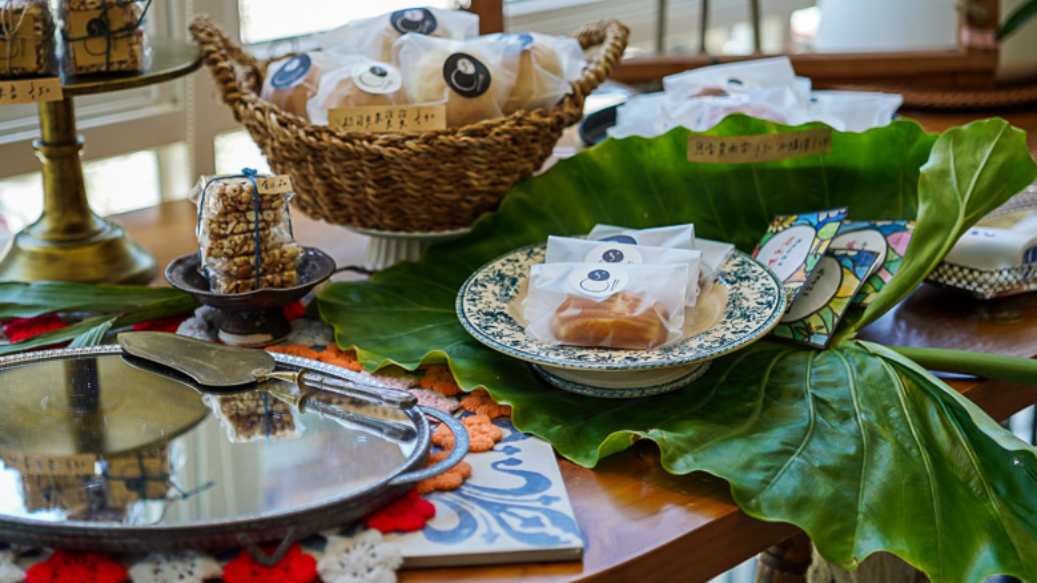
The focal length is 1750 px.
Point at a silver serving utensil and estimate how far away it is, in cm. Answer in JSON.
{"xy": [245, 368], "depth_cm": 118.9}
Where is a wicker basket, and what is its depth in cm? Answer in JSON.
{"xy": [401, 160], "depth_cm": 131.8}
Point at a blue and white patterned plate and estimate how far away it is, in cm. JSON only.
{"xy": [710, 344], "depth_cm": 118.1}
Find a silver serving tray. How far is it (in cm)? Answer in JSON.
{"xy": [132, 453], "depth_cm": 109.4}
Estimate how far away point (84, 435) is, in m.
1.112
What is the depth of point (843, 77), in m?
1.901
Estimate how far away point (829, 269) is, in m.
1.309
